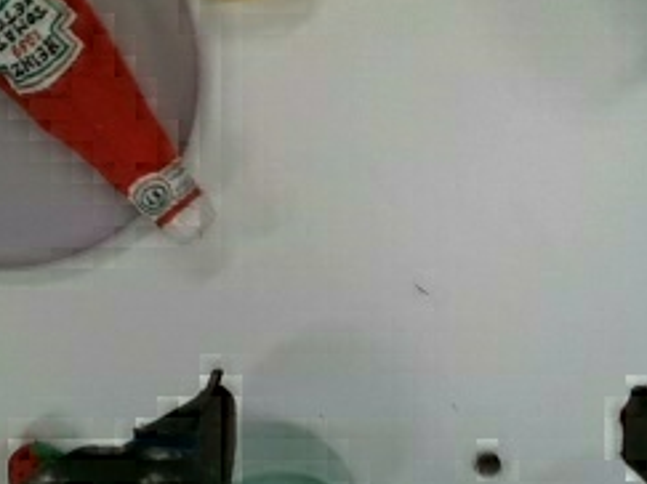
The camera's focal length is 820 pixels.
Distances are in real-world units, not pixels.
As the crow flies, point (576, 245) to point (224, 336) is 22.8cm.
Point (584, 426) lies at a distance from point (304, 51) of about 28.3cm.
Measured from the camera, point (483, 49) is 50.6cm away.
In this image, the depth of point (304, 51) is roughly 49.7cm.
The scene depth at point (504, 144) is 52.7cm.
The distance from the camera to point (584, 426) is 50.9cm.
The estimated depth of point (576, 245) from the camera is 53.0cm.
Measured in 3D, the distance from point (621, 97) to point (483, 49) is 9.1cm.
